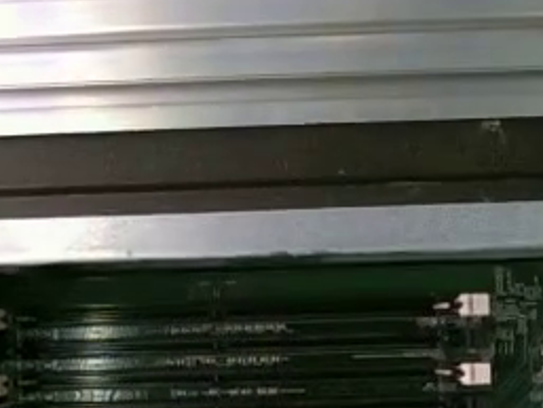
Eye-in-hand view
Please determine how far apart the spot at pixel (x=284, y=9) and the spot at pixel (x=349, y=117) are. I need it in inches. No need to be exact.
approx. 2 in
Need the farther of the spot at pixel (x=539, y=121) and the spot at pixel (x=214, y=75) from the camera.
the spot at pixel (x=214, y=75)
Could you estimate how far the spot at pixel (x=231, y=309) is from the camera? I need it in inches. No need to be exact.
approx. 10 in
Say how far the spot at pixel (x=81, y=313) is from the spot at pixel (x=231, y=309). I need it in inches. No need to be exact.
approx. 2 in
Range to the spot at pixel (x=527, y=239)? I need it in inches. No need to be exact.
approx. 5 in
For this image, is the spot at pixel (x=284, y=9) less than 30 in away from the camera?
yes
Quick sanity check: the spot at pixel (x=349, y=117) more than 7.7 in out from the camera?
yes
